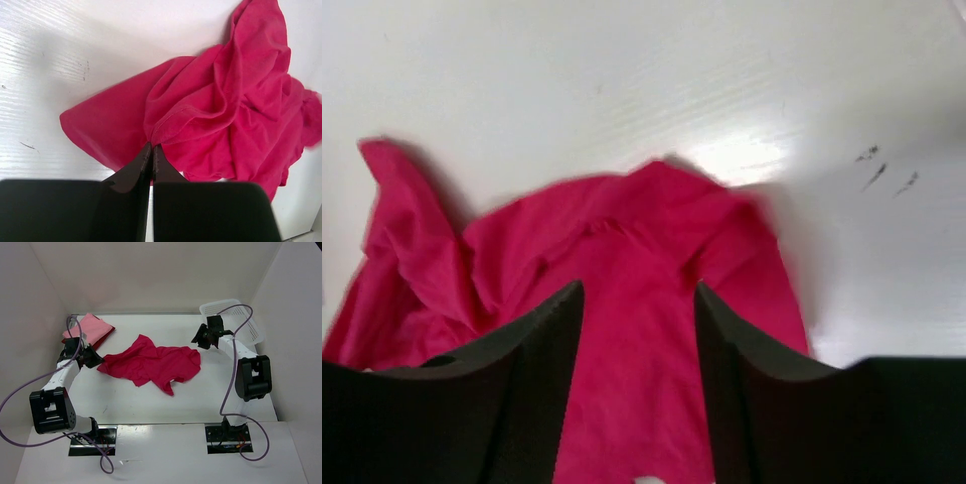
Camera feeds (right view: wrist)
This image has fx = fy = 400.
gripper lateral delta to the cloth @ column 624, row 252 ... Left by 1.3 centimeters.
fingertips to the cloth @ column 624, row 252 along approach axis ... 7.8 centimeters.
